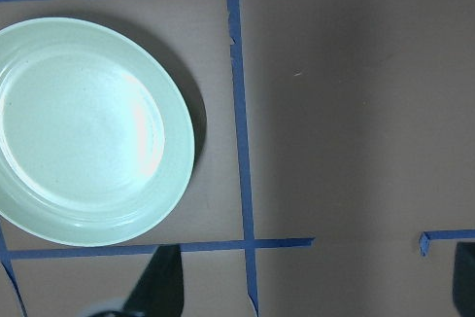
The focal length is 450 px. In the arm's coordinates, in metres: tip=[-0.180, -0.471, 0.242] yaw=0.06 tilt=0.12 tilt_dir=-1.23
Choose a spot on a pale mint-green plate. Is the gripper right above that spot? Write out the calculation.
Pale mint-green plate: pixel (81, 141)
Going straight down, the gripper lands at: (293, 99)
Gap right in the picture ≈ -0.186 m
Gap up in the picture ≈ -0.032 m
Picture right, in the arm's axes = (cos(yaw), sin(yaw)) = (cos(0.06), sin(0.06)) = (0.998, 0.060)
Picture up, in the arm's axes = (-sin(yaw), cos(yaw)) = (-0.060, 0.998)
Move = gap right × picture right + gap up × picture up = -0.186 × (0.998, 0.060) + (-0.032) × (-0.060, 0.998) = (-0.184, -0.043) m
New position = tip + move = (-0.180, -0.471) + (-0.184, -0.043) = (-0.364, -0.514) m
Distance to move = √((-0.184)² + (-0.043)²) = 0.189 m
Lined up (within 0.02 m)? 0.189 ≥ 0.02, so no
